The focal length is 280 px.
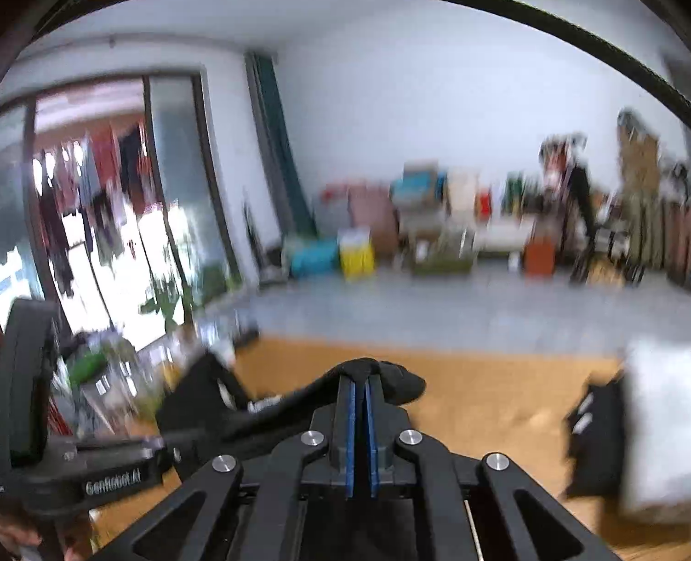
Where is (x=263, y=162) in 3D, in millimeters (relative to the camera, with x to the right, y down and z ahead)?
(-897, -1317, 2879)

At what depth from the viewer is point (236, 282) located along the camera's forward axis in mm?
2733

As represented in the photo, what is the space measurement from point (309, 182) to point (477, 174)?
1.78 meters

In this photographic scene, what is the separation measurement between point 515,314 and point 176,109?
3326 millimetres

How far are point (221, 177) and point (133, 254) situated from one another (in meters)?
1.13

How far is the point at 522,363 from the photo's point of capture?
0.41 metres

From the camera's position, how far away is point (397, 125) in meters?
2.37

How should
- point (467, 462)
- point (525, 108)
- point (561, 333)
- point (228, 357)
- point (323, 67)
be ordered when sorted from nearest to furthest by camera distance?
1. point (467, 462)
2. point (228, 357)
3. point (561, 333)
4. point (525, 108)
5. point (323, 67)

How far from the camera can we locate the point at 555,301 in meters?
1.34

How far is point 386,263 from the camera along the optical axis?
257.6 centimetres

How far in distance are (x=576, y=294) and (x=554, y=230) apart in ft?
1.67

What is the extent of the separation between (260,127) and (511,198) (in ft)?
8.57

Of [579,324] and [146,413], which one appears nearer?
[146,413]

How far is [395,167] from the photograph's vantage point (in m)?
2.53

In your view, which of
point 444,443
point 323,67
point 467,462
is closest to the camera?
point 467,462

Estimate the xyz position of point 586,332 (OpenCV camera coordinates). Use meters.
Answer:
(1.173, 0.219, 1.004)

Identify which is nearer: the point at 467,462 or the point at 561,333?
the point at 467,462

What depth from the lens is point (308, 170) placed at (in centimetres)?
301.1

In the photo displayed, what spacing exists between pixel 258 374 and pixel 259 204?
2643mm

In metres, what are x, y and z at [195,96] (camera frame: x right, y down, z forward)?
(-1.556, -1.965, 2.223)

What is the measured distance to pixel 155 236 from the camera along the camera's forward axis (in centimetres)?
219.1

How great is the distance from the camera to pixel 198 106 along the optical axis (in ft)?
7.45

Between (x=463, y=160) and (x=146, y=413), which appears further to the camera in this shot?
(x=463, y=160)
